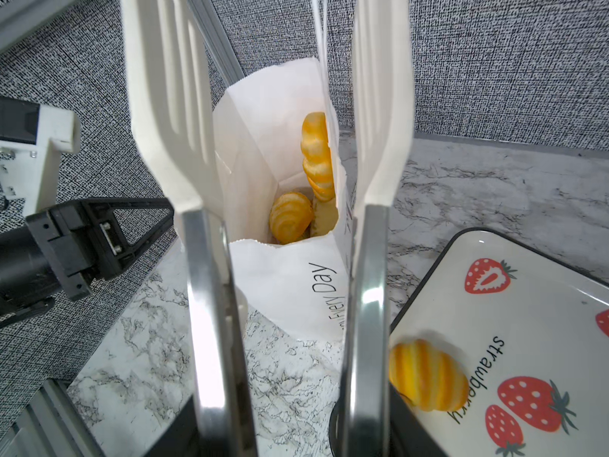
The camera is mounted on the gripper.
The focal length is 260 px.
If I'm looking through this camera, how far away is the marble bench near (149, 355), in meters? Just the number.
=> 0.458
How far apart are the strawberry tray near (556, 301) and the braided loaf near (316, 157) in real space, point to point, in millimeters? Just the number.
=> 343
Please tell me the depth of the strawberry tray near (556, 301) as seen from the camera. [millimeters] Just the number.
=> 331
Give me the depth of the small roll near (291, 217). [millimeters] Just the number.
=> 364
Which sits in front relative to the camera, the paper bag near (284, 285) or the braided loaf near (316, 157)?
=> paper bag
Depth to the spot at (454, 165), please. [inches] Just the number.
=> 18.7
